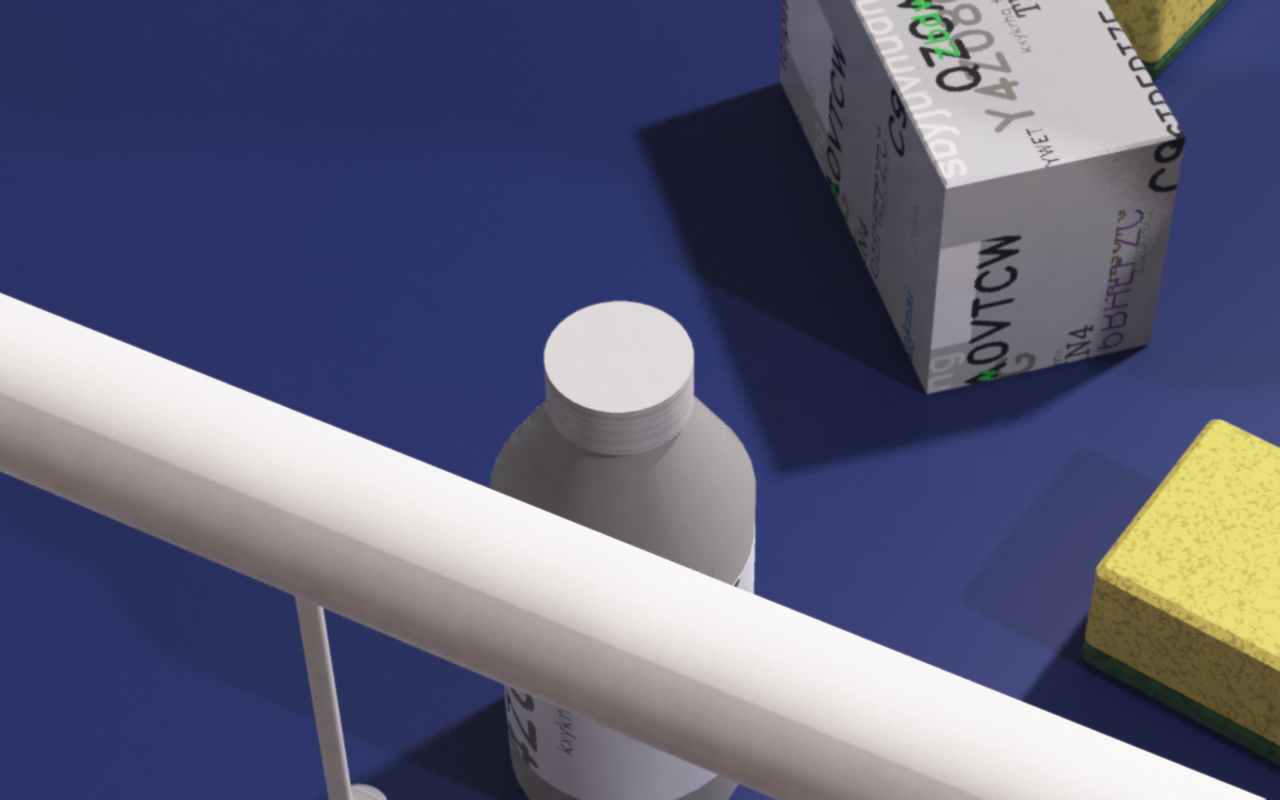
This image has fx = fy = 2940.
does pixel (914, 75) sit further than 100 cm away from the lens
no
please estimate depth for the box near (991, 173)
approximately 70.6 cm
Is it more than 100 cm from the camera to pixel (202, 472)?
no
